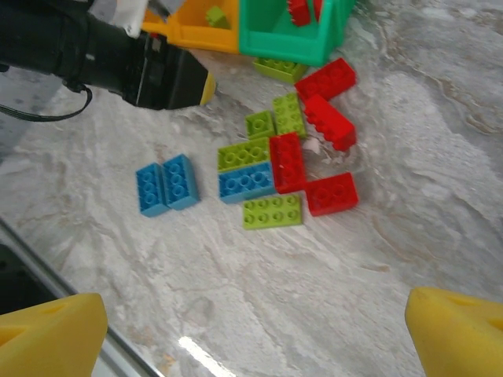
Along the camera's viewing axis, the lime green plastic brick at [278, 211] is 32 centimetres out.
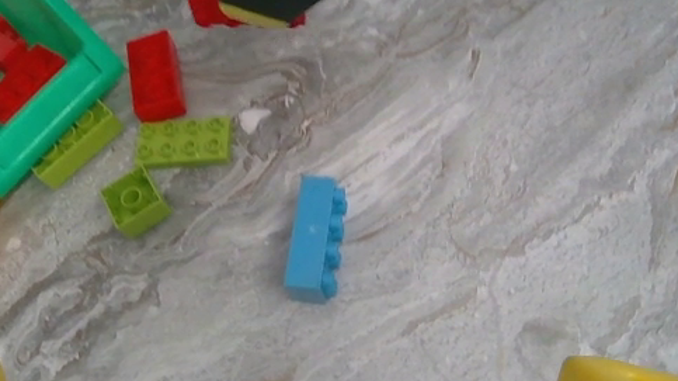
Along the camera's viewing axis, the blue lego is 29 centimetres out.
